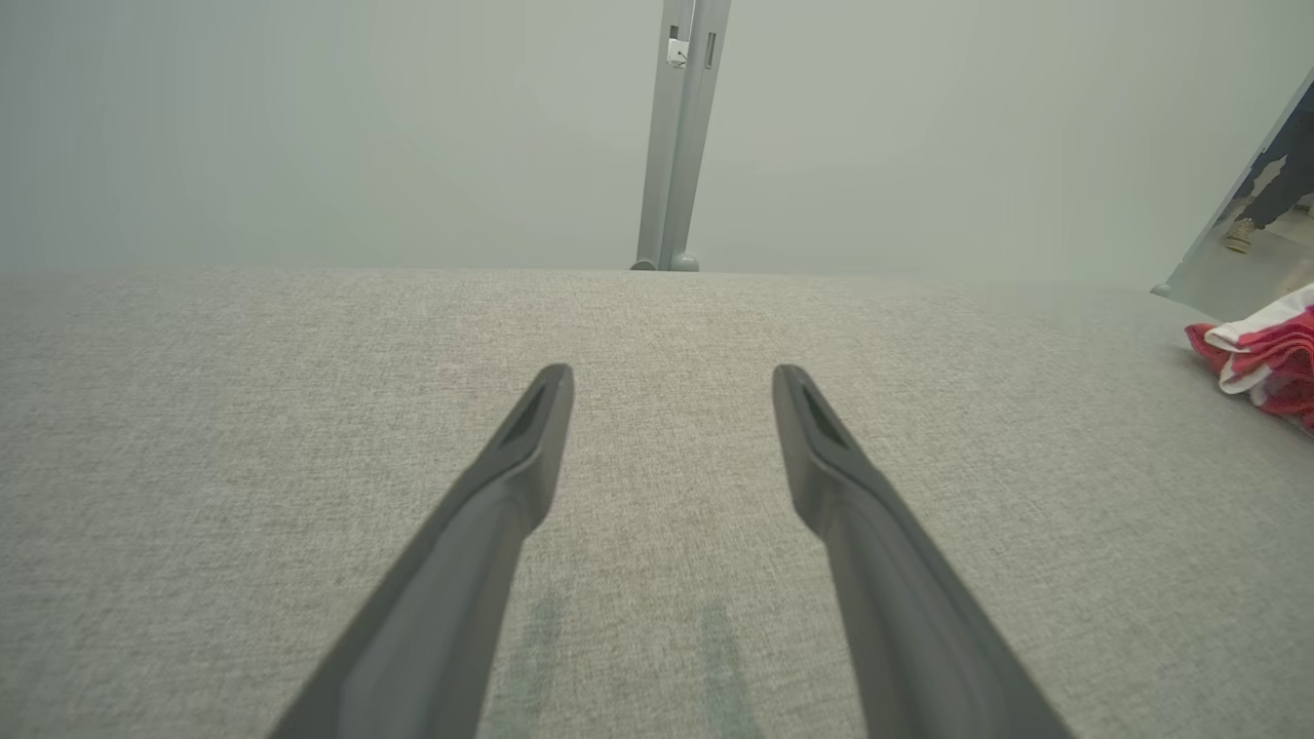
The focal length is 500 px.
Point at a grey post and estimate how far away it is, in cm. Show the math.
Location: (678, 134)
Edges: (649, 131), (707, 138)
Size in the image = √((707 - 649)² + (138 - 131)²) = 58 px
True size ≈ 7.2 cm
Depth = focal length × true size / size in the image = 500 × 7.2 / 58 = 62.1 cm
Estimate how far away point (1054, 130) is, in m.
0.70
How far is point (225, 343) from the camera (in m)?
0.22
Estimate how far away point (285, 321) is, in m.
0.24
